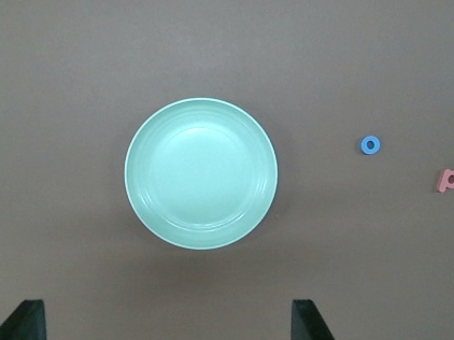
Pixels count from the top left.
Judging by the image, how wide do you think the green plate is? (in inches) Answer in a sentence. My estimate is 7.8in.
